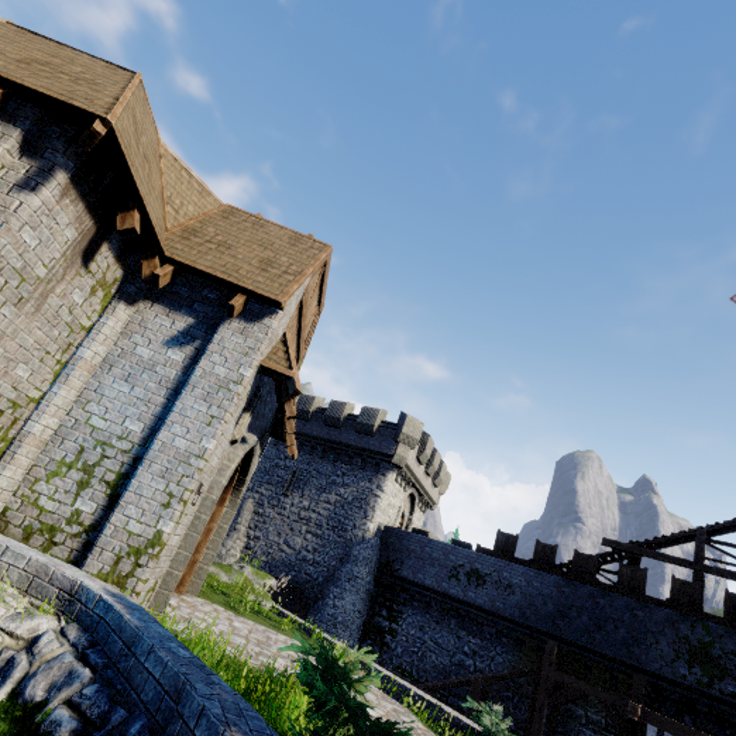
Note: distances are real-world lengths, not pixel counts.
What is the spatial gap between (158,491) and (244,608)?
24.2ft

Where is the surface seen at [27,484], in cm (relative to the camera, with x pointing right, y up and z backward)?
(-569, -195, -724)

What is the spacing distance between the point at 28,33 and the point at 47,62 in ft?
8.79

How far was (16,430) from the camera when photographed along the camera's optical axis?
23.8 feet

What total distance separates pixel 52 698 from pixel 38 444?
15.5 ft

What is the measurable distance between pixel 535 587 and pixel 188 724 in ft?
75.9

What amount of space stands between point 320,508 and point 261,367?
21594mm

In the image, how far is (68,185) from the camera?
6439mm

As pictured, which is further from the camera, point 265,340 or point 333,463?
point 333,463

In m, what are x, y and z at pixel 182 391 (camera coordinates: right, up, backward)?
(-3.40, -0.44, -8.09)

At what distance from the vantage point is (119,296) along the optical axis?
847cm

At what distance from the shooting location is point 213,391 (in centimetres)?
817

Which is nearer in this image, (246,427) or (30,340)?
(30,340)

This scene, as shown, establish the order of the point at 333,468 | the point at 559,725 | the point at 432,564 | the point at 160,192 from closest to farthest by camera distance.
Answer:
the point at 160,192, the point at 559,725, the point at 432,564, the point at 333,468

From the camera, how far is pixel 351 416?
101 ft

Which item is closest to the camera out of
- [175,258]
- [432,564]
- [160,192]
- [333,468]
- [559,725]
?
[175,258]

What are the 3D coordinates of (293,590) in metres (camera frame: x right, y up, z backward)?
(-4.37, -13.03, -25.95)

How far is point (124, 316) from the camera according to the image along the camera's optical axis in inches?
334

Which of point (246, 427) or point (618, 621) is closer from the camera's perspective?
point (246, 427)

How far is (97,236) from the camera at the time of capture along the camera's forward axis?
7.46 metres

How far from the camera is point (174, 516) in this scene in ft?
23.8

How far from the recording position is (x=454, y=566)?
24896mm

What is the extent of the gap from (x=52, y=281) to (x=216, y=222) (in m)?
4.65
